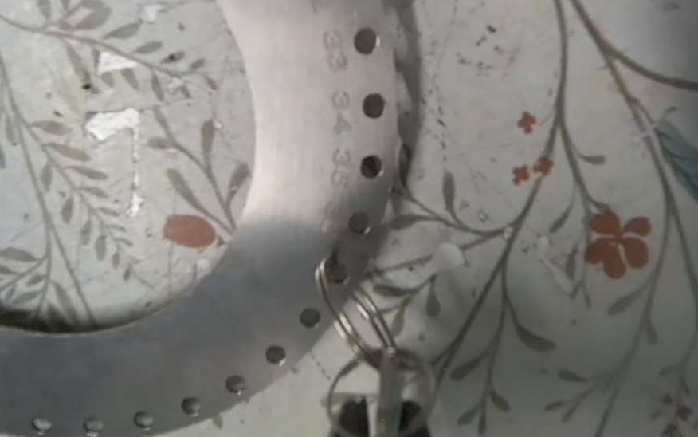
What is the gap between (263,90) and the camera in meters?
0.11

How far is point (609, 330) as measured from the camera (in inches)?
5.03

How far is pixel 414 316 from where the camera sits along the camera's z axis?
127mm

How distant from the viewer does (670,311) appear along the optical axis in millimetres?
126

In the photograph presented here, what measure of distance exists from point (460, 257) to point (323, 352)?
0.124 feet

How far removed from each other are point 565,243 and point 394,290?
0.04 meters

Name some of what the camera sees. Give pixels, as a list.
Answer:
- keyring (292, 124)

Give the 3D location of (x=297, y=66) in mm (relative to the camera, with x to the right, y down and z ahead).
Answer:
(-10, -29, 104)

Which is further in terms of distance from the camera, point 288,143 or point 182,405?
point 182,405

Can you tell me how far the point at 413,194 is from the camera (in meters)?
0.12

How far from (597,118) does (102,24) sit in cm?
10.1

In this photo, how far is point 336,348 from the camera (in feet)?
0.43

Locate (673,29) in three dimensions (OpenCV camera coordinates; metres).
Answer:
(0.066, -0.036, 0.101)

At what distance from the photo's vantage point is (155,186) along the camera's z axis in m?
0.12

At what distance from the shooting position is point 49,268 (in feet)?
0.40

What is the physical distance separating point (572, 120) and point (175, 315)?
0.310ft

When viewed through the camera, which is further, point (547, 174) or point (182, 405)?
point (182, 405)
